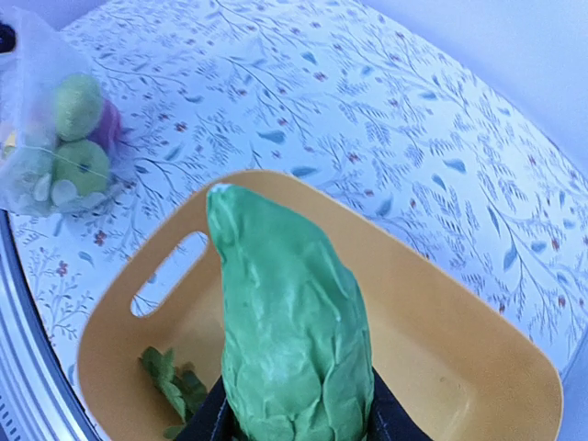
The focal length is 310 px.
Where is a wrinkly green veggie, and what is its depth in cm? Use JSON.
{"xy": [299, 376], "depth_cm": 5.9}
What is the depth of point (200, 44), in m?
0.441
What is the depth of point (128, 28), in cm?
48.1
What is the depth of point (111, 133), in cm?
31.1
